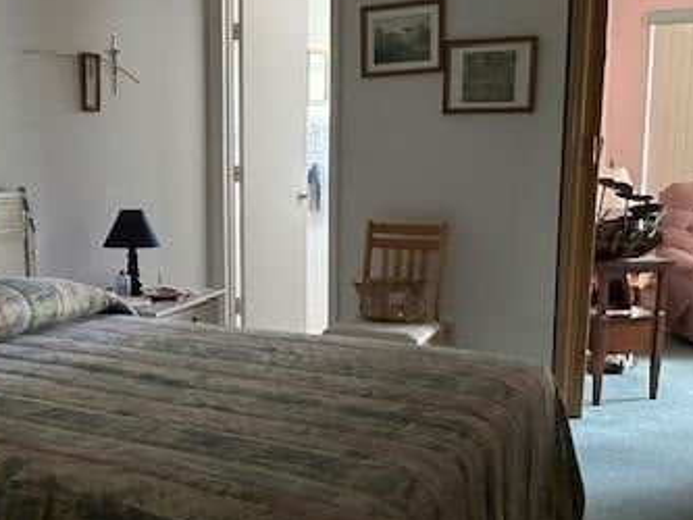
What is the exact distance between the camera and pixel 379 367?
2764mm

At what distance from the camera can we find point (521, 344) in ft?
15.3

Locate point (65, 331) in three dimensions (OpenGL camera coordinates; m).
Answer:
(-0.97, -0.25, -3.22)

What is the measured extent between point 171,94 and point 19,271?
1484 mm

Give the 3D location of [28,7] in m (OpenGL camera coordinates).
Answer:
(-1.32, 1.05, -3.88)

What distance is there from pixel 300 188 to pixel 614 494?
2850mm

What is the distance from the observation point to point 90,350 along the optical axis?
2927mm

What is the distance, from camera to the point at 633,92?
7348 mm

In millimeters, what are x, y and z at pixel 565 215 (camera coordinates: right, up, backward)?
(988, 201, -4531)

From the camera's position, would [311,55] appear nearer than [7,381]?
No

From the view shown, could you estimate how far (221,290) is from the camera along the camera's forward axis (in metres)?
4.87

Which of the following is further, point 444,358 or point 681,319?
point 681,319

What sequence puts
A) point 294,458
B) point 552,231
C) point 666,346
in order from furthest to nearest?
point 666,346 > point 552,231 > point 294,458

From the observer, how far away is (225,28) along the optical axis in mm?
5117

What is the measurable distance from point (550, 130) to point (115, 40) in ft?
6.70

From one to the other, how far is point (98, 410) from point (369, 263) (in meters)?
2.64

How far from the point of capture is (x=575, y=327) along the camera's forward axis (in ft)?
15.0

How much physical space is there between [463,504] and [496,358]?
3.01 feet

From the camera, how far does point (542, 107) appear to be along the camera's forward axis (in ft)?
14.8

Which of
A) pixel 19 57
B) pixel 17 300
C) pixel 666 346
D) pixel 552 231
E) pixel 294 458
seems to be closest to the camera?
pixel 294 458

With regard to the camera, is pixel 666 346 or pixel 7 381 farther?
pixel 666 346

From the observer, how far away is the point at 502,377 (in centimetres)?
268

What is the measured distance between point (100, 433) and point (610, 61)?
6125 millimetres
